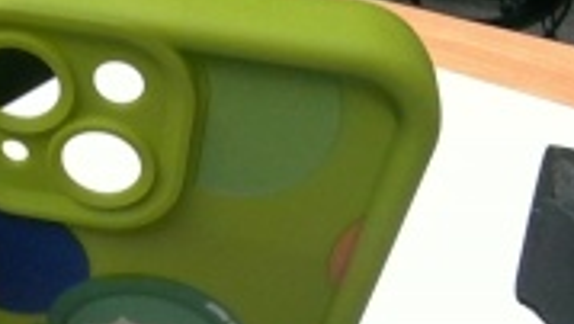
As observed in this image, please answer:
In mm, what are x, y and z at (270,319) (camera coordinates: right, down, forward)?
(-3, 27, 124)

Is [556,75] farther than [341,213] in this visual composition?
Yes

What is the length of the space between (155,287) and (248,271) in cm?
1.7

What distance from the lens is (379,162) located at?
103 mm

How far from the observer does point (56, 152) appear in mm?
103

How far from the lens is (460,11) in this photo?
1751 mm

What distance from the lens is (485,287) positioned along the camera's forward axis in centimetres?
35.8

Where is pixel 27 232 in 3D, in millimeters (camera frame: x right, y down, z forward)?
(-44, 12, 114)

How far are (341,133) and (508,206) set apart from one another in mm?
318

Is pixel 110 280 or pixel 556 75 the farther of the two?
pixel 556 75

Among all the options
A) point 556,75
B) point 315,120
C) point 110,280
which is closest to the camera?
point 315,120

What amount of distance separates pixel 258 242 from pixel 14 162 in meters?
0.041

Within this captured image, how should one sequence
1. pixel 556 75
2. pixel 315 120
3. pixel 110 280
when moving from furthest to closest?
pixel 556 75 > pixel 110 280 > pixel 315 120

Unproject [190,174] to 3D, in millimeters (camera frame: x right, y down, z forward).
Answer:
(-15, 2, 105)

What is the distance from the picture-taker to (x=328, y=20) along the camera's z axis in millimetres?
93

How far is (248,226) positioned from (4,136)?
4.1cm

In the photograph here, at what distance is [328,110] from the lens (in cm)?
9.8

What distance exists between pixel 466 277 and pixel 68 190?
0.288m

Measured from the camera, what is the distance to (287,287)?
119 millimetres

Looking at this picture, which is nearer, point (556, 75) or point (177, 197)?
point (177, 197)

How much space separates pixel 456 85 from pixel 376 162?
40.5 cm

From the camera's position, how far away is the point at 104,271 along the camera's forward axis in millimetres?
119

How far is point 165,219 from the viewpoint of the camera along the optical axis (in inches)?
4.38
